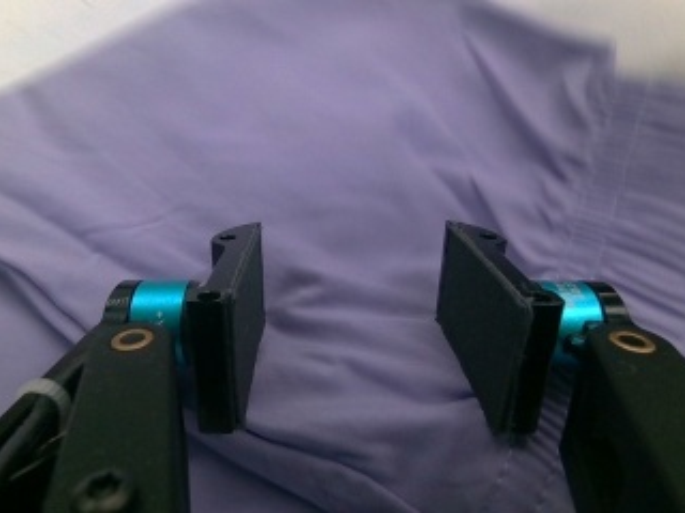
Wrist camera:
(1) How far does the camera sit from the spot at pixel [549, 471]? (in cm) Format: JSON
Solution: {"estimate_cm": 8.8}
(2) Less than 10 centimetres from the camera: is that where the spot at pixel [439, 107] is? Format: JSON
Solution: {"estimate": false}
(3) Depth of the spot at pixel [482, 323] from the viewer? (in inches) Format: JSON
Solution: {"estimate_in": 3.4}
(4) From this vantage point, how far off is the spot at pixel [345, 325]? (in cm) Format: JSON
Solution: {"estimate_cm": 10.3}
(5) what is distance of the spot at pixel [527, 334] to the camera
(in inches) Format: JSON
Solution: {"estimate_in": 2.9}
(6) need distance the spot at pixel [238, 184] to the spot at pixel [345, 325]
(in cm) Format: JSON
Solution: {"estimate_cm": 5.5}
